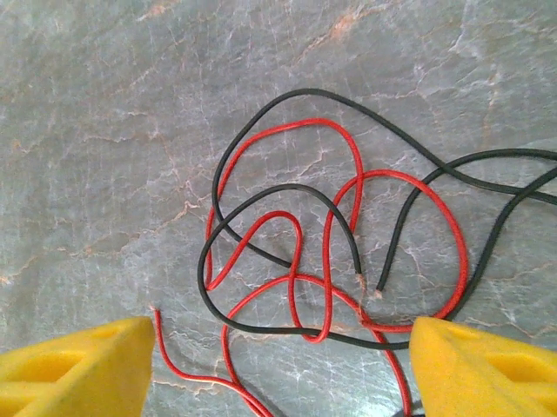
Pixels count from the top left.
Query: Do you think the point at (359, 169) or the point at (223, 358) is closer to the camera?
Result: The point at (359, 169).
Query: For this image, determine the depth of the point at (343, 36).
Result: 189 millimetres.
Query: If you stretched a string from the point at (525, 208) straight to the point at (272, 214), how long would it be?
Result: 112 millimetres.
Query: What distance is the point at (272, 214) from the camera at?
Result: 172 millimetres.
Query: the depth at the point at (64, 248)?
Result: 314 millimetres.
